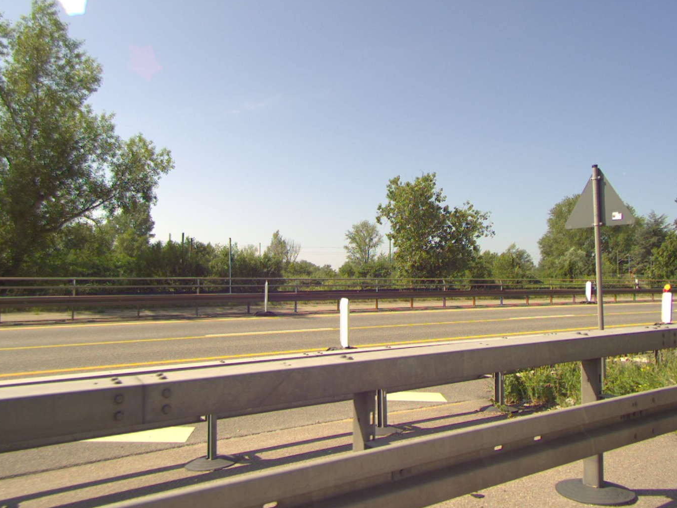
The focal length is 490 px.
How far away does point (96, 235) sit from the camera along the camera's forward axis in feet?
78.9

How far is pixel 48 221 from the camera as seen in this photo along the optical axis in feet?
67.3

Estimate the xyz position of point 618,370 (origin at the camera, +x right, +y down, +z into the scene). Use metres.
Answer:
(4.01, 1.61, 7.21)

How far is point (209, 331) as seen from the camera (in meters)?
13.1

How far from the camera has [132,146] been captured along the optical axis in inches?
953

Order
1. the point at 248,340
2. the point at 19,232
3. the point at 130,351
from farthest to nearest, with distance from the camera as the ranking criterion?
the point at 19,232 → the point at 248,340 → the point at 130,351

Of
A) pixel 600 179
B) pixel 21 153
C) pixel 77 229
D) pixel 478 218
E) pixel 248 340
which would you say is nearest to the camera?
pixel 600 179

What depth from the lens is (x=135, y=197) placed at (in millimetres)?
22006

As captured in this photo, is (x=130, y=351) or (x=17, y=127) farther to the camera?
(x=17, y=127)

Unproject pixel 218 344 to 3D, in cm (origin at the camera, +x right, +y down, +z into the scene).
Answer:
(-278, 201, 1116)

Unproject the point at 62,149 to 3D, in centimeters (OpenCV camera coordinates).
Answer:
(-1174, -426, 2034)

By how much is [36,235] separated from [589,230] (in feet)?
68.9

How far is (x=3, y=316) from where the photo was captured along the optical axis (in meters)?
14.6

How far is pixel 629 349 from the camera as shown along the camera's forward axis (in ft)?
12.3

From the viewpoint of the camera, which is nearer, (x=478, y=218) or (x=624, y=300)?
(x=624, y=300)

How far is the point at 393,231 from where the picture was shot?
33.9m

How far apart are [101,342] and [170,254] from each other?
11.5 meters

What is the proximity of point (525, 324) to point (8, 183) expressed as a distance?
2038 cm

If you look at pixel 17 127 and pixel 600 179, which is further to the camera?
pixel 17 127

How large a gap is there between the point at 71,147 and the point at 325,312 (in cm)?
1318

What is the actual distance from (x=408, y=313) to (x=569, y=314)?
271 inches

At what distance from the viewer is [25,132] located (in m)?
18.7

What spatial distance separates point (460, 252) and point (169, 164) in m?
19.7
